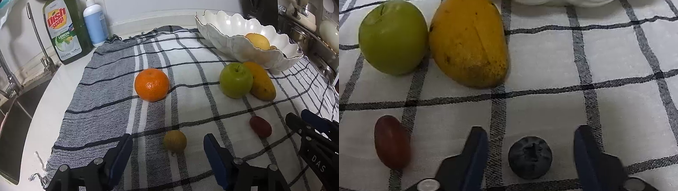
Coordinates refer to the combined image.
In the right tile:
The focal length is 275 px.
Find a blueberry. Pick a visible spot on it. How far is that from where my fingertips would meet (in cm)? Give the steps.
Where the fingertips would meet: at (532, 136), depth ≈ 12.9 cm
Blueberry: at (530, 157), depth ≈ 12.2 cm
Forward = object depth - fingertip depth = 12.2 - 12.9 = -0.7 cm
Right of the fingertips ≈ -0.1 cm
Down from the fingertips ≈ 0.8 cm
Straight-line distance = √(forward² + right² + down²) = √((-0.7)² + (-0.1)² + 0.8²) = 1.1 cm
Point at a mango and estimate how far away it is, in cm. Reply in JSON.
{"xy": [469, 40], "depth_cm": 15.5}
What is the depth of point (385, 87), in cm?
16.6
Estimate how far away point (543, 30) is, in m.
0.206
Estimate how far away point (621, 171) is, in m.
0.083
